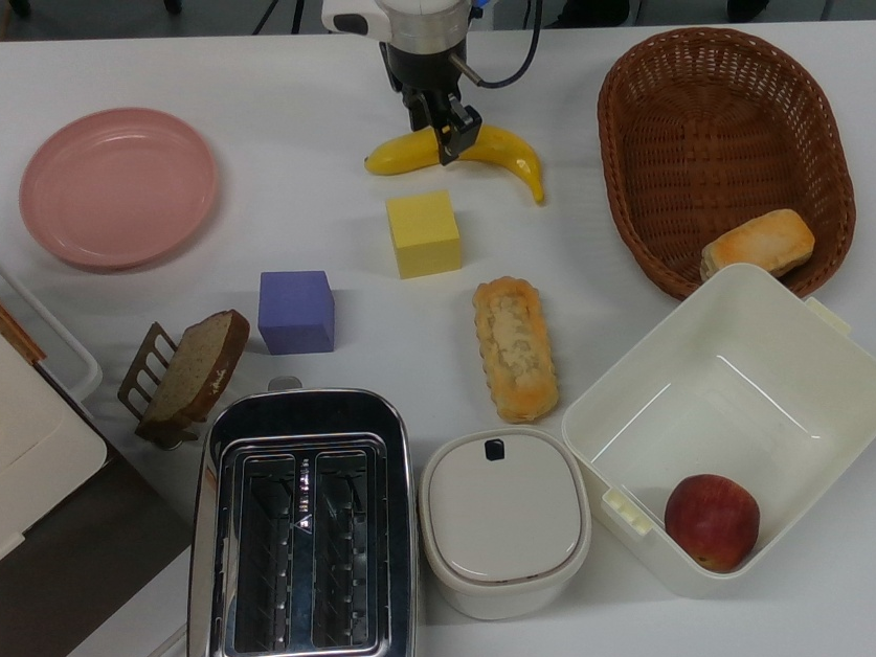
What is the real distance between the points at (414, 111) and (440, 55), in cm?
15.2
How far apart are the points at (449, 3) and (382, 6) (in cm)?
5.9
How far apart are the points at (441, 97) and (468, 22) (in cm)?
8.6
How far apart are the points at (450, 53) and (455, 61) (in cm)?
1.2
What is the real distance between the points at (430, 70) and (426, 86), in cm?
2.2
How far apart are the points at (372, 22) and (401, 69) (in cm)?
6.2
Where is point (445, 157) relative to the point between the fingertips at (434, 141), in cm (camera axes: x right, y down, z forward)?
1.3, 2.2, -2.3
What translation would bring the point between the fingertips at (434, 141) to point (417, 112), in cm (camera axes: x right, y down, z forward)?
-1.8, -2.8, -1.5
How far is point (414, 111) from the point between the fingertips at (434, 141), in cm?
3.9
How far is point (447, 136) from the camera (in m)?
0.955
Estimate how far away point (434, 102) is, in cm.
91.9
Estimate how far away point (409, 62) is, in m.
0.855
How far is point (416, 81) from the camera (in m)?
0.876
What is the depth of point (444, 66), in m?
0.864
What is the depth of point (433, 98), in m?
0.917
